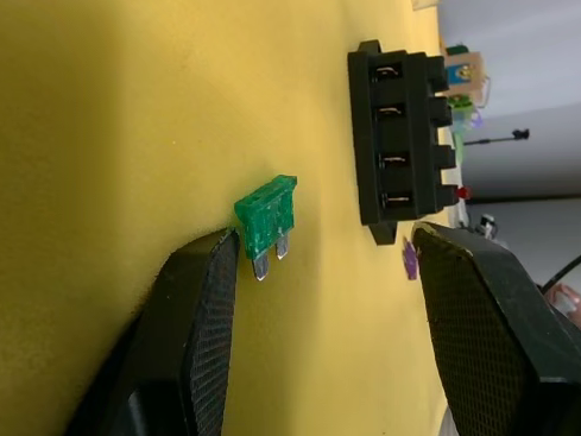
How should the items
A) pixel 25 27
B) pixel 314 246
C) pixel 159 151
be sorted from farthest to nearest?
1. pixel 314 246
2. pixel 159 151
3. pixel 25 27

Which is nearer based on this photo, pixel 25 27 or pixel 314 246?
pixel 25 27

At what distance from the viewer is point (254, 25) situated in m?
0.112

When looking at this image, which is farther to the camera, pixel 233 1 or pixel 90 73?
pixel 233 1

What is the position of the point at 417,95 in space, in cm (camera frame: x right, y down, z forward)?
(4.9, -4.7, 17.7)

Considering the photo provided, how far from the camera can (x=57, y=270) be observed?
0.061 m

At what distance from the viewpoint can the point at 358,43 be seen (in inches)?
7.82

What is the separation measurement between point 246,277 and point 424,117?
11.2 centimetres

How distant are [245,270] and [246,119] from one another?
0.114ft

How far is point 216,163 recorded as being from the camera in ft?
0.312

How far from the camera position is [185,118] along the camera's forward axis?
86 millimetres

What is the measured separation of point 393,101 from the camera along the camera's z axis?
0.585ft

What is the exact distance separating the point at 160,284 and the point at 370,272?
0.425 feet

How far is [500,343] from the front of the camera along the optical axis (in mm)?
63

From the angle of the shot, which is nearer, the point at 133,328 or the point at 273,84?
the point at 133,328

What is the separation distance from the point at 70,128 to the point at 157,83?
0.020m

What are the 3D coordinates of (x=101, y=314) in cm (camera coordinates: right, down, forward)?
(-2.7, 1.4, 6.6)

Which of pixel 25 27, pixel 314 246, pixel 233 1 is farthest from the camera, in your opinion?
pixel 314 246

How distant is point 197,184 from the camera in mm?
89

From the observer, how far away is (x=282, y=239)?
0.109 metres

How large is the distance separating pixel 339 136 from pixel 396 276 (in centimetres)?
9.7

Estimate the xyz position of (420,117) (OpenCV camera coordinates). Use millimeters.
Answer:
(49, -39, 177)
